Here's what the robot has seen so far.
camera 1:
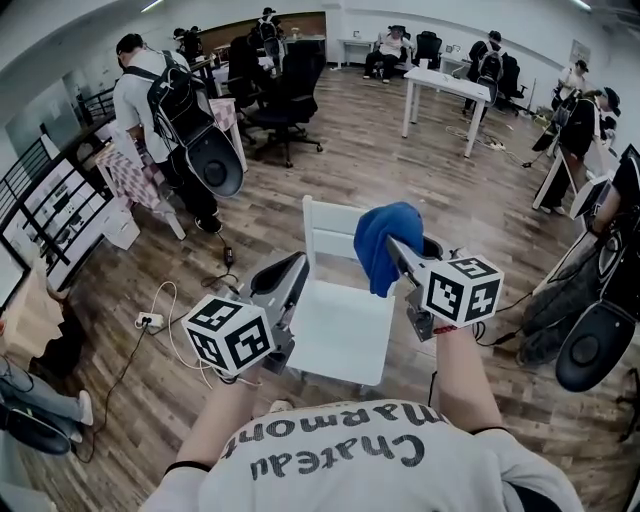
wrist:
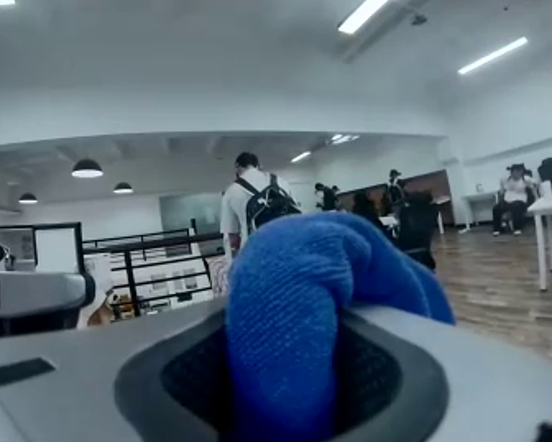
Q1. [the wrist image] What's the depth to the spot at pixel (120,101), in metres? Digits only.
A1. 2.22

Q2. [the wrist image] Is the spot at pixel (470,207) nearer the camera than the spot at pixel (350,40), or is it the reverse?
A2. spot at pixel (350,40)

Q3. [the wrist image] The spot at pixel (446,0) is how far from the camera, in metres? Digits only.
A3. 2.02

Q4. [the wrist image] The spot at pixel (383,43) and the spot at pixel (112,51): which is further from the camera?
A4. spot at pixel (383,43)

